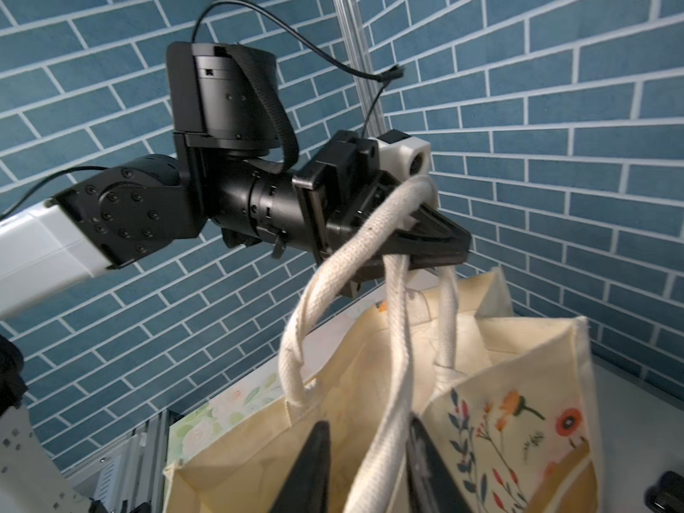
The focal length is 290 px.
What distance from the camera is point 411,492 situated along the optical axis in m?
0.07

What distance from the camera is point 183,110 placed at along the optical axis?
0.20 meters

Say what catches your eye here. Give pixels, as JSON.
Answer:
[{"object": "rope handles", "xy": [399, 328]}]

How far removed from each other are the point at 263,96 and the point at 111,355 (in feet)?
2.22

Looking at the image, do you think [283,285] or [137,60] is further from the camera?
[283,285]

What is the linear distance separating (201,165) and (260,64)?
74 millimetres

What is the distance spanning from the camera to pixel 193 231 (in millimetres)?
215

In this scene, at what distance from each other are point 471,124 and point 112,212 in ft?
1.66

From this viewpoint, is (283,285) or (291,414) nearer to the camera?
(291,414)

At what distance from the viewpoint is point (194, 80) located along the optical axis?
0.614 ft

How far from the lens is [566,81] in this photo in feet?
1.12

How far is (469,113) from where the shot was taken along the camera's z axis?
0.49 metres

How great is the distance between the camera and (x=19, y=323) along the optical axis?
0.55 meters

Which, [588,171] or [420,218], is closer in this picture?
[420,218]

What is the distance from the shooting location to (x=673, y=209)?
0.30 metres

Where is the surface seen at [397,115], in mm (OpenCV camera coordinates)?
(130, -297, 659)

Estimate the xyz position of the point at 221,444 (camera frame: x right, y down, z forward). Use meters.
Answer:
(-0.090, 0.133, 0.220)

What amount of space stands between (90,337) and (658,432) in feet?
3.11
